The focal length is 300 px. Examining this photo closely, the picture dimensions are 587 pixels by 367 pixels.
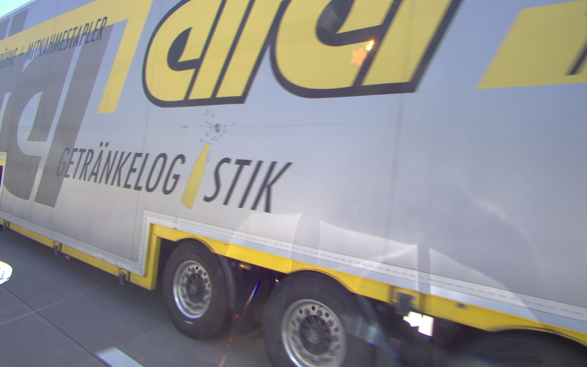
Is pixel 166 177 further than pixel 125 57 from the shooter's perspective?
No

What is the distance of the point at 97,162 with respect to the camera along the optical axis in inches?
146

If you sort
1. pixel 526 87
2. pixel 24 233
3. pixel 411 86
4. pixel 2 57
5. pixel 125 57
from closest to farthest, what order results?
pixel 526 87 < pixel 411 86 < pixel 125 57 < pixel 24 233 < pixel 2 57

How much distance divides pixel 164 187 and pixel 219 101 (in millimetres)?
1042

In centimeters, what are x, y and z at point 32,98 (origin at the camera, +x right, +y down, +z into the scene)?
(-416, -143, 478)

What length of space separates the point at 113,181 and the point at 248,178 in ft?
6.46

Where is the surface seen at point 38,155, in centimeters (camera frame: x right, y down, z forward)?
(-384, -53, 453)

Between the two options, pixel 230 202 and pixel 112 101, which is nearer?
pixel 230 202

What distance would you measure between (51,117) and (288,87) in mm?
4048

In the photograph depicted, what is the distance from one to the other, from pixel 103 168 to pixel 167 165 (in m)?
1.23

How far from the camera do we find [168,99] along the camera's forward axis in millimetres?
3088

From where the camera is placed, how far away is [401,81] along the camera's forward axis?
1856 millimetres

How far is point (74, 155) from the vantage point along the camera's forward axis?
4008mm

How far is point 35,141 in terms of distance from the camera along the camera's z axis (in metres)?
4.64

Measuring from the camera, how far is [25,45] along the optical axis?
5.10 metres

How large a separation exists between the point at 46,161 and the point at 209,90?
11.0ft

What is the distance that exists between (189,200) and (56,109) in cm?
313

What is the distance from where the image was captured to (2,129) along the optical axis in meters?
5.37

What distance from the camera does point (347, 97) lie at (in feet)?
6.81

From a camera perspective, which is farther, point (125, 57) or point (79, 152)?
point (79, 152)

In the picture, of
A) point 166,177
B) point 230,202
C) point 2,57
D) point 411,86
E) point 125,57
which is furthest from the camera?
point 2,57

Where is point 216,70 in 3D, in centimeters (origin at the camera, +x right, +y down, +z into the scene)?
(-71, -106, 275)

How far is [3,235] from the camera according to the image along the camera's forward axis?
5.29m
